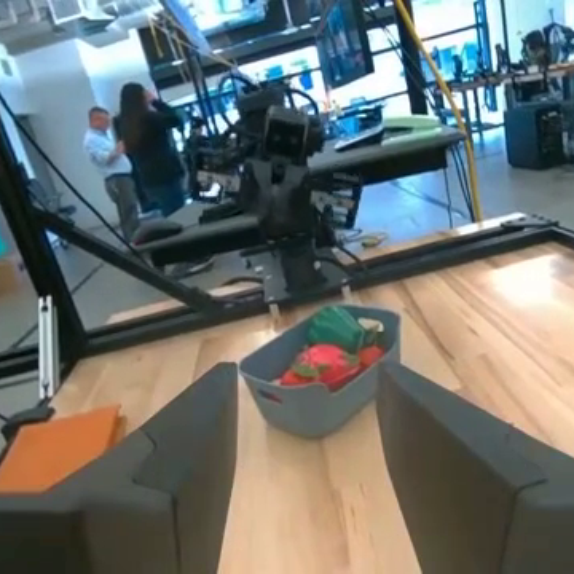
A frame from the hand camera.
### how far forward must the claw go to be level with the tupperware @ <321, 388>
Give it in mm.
~279 mm

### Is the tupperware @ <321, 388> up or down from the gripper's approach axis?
down

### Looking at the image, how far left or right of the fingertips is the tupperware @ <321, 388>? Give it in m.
0.035 m right

